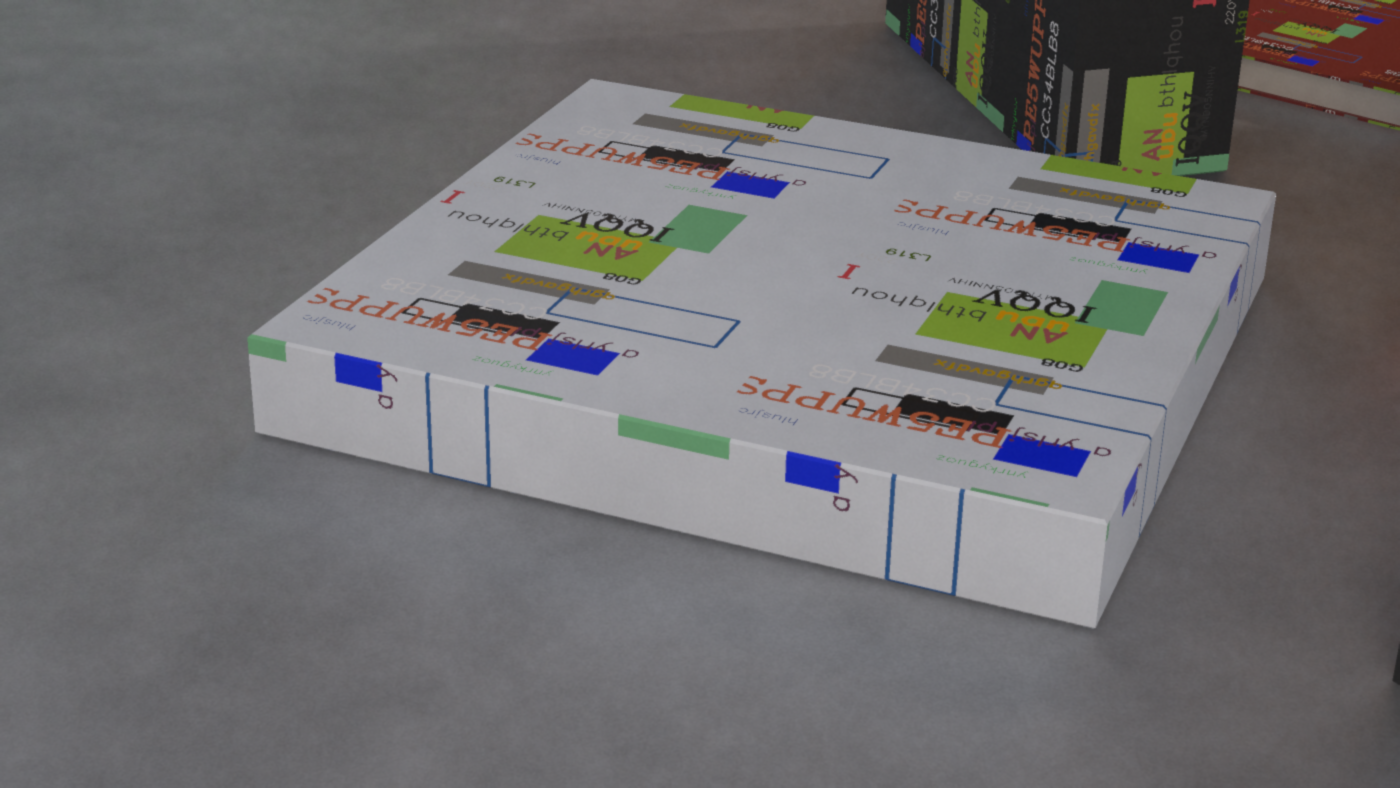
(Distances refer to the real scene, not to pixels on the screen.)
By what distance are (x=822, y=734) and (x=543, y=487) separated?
0.368 feet

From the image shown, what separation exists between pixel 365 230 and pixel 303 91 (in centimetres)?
12.2

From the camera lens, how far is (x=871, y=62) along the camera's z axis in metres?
0.840

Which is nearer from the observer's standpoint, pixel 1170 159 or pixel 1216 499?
pixel 1216 499

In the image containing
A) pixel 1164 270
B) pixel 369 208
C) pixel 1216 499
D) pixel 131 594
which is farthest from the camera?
pixel 369 208

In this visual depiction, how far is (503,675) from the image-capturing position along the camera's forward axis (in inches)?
19.64

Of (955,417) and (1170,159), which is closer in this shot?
(955,417)

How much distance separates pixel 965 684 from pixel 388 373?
163 mm

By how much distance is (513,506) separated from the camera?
56.1 cm

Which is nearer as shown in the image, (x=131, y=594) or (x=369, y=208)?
(x=131, y=594)

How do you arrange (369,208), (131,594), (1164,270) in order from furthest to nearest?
(369,208) > (1164,270) > (131,594)

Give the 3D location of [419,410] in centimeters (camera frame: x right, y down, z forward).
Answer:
(-6.8, 0.4, 56.6)

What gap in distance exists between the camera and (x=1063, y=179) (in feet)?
2.209

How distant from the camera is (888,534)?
0.528 meters

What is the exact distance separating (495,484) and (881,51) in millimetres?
340

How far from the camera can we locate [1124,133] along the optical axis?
736mm

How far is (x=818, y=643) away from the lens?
51.2cm

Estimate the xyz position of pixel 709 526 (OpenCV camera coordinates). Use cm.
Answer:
(0.2, 3.1, 54.7)

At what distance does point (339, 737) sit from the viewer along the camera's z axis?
0.478 m

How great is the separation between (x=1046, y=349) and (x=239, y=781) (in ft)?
0.750

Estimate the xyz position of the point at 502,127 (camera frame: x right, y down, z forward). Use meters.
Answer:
(-0.066, -0.089, 0.778)

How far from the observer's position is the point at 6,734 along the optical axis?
1.567ft

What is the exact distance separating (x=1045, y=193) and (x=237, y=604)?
269mm
